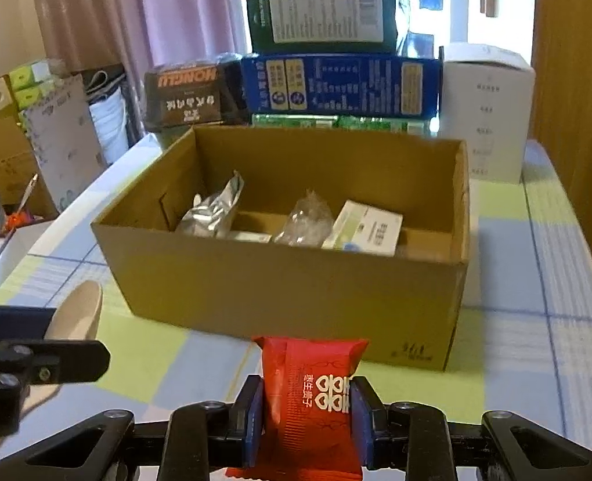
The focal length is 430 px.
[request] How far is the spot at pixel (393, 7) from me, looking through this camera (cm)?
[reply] 49.2 centimeters
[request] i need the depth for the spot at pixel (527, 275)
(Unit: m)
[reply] 0.449 meters
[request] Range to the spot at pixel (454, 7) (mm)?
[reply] 1440 millimeters
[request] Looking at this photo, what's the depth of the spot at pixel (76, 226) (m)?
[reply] 0.625 meters
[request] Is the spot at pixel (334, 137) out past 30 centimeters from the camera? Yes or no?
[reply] yes
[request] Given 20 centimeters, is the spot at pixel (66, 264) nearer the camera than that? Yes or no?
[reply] no
